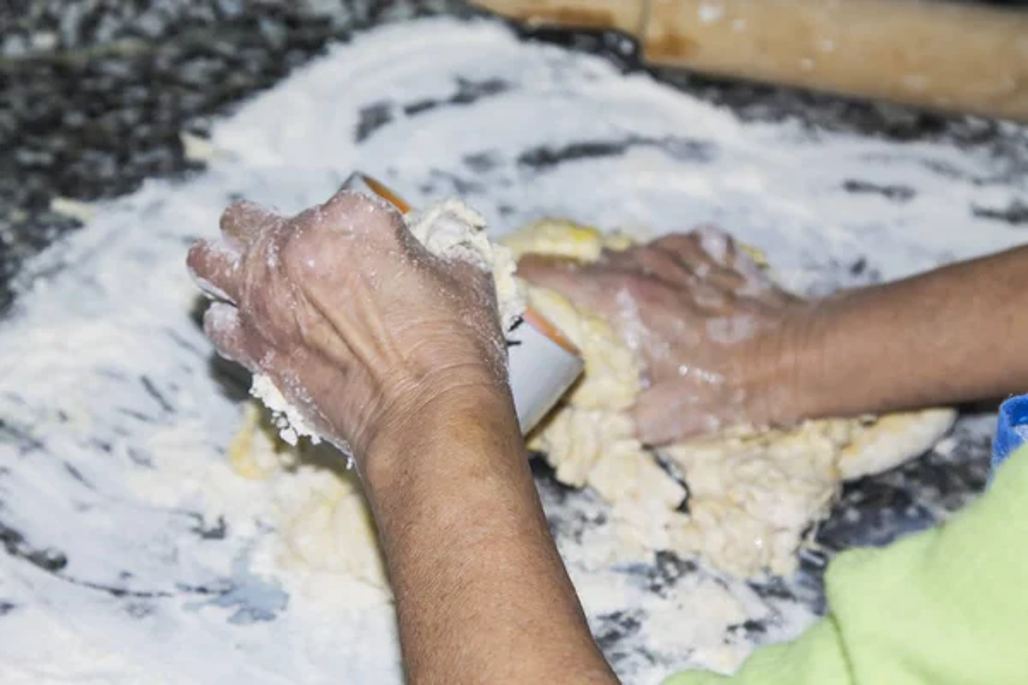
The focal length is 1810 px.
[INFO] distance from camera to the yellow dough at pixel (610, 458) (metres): 0.921
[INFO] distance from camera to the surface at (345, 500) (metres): 0.885
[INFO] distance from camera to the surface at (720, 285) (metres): 0.986
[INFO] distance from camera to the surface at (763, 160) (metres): 1.130
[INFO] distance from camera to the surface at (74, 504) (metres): 0.883
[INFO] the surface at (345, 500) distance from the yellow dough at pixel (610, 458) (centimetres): 13.8
